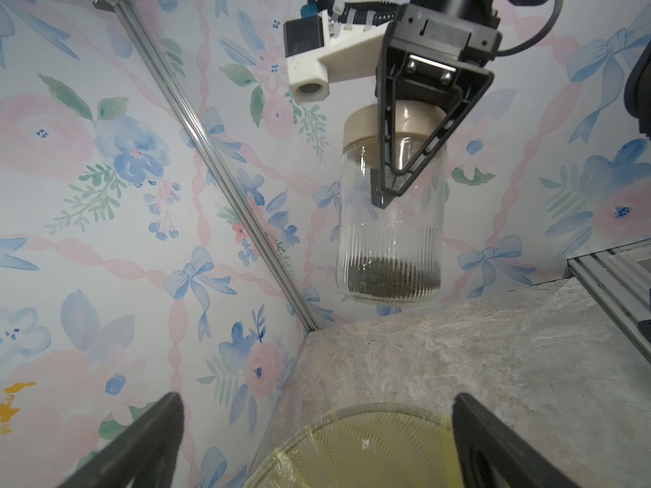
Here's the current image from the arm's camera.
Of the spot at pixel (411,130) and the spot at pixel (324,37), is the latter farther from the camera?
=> yes
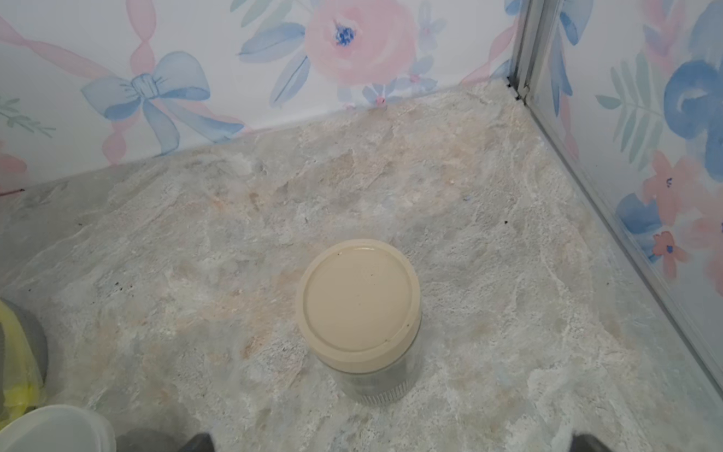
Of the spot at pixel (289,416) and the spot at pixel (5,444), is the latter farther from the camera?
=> no
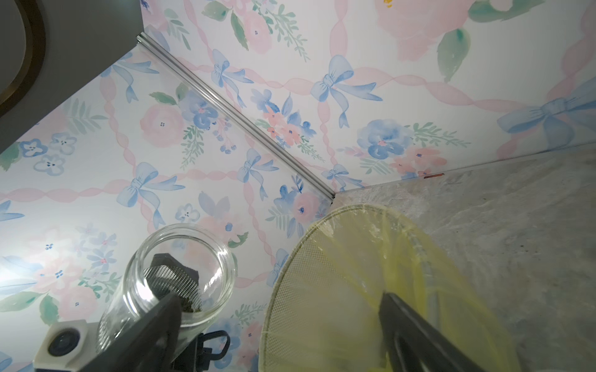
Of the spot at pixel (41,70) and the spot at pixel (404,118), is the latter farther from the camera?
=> no
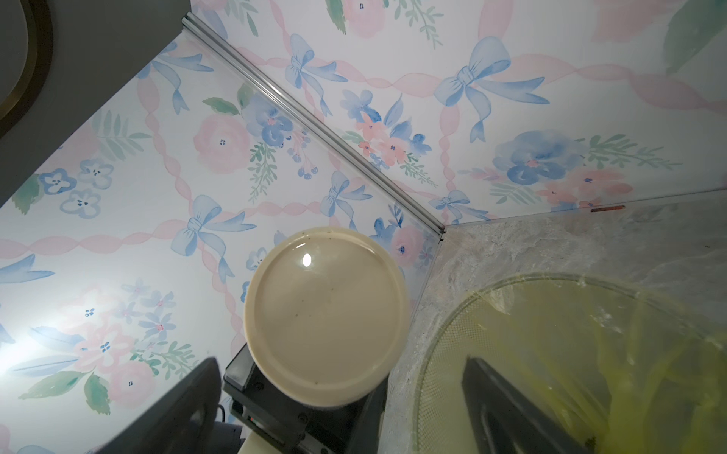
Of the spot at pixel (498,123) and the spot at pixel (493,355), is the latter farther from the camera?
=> no
